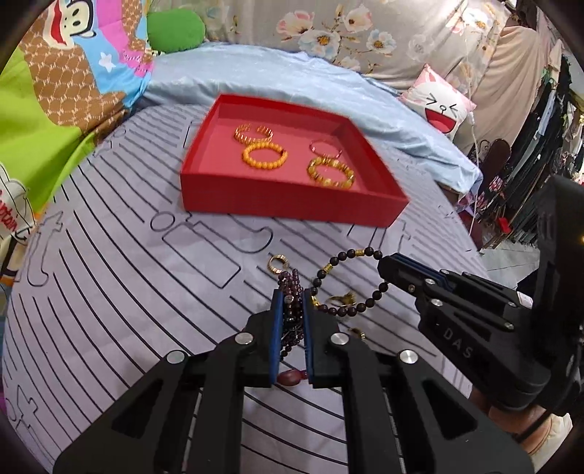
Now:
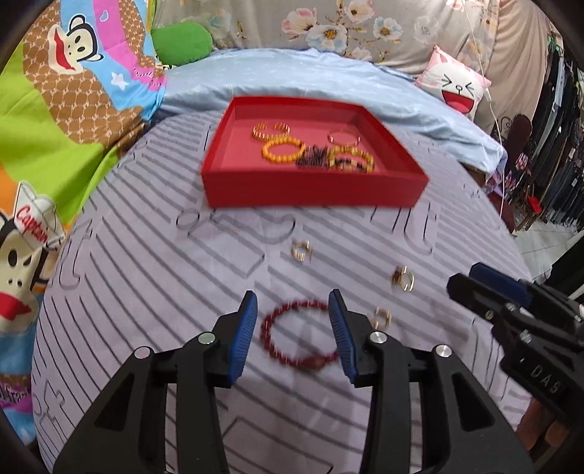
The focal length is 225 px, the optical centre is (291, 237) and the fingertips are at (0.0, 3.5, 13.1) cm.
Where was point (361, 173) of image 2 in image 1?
[341, 188]
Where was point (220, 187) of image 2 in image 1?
[197, 189]
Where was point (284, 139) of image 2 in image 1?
[266, 144]
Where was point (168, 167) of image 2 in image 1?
[145, 161]
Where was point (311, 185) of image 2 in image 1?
[290, 196]
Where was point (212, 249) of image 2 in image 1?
[186, 257]
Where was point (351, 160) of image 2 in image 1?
[331, 173]
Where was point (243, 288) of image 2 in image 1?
[219, 300]
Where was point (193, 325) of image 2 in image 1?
[167, 336]
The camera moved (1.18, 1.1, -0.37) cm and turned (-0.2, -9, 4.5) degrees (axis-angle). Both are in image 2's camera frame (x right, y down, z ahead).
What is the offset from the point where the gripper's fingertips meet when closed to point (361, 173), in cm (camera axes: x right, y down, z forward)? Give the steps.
Same point in image 1: (341, 188)
Lens distortion: too large to triangulate
Depth ≈ 20.0 cm
Right of the camera ≈ 6.6 cm
Down from the camera ≈ -6.1 cm
Offset = (right, down, depth) - fingertips = (6.6, -6.1, 20.0) - (0.0, 3.5, 13.1) = (6.6, -9.6, 6.9) cm
Between the fingers? no
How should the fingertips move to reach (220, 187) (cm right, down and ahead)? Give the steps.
Same point in image 1: (197, 189)
Lens distortion: too large to triangulate
Depth ≈ 19.9 cm
Right of the camera ≈ -6.7 cm
Down from the camera ≈ -4.6 cm
Offset = (right, down, depth) - fingertips = (-6.7, -4.6, 19.9) - (0.0, 3.5, 13.1) = (-6.7, -8.1, 6.8) cm
Between the fingers? no
